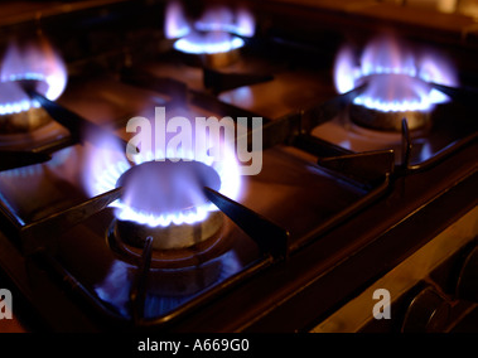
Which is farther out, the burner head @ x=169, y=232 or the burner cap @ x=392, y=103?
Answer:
burner cap
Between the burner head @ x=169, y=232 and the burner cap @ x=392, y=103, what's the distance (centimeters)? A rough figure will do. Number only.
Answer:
27
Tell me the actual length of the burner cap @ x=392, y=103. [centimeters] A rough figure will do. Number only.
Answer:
7
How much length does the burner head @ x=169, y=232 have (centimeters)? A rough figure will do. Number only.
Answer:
7
